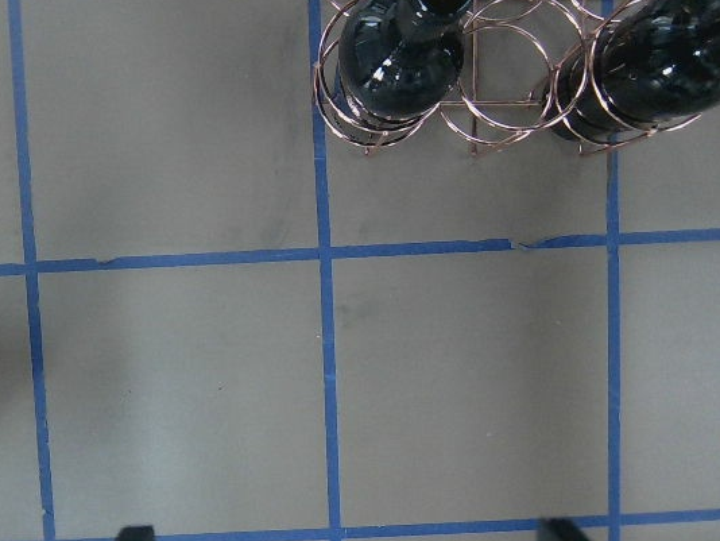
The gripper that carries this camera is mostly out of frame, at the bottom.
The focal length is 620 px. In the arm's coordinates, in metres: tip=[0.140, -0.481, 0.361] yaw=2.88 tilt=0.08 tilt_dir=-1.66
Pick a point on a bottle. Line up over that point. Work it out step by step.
Bottle: at (402, 45)
Where the gripper would land: (317, 366)
Error right in the image ≈ 0.042 m
Error up in the image ≈ 0.186 m
Image right, in the arm's axes = (cos(yaw), sin(yaw)) = (cos(2.88), sin(2.88)) = (-0.966, 0.259)
Image up, in the arm's axes = (-sin(yaw), cos(yaw)) = (-0.259, -0.966)
Move = error right × image right + error up × image up = 0.042 × (-0.966, 0.259) + 0.186 × (-0.259, -0.966) = (-0.089, -0.169) m
Goal = tip + move = (0.140, -0.481) + (-0.089, -0.169) = (0.051, -0.650) m
Distance to move = √((-0.089)² + (-0.169)²) = 0.191 m
Lined up before the move (within 0.02 m)? 0.191 ≥ 0.02, so no
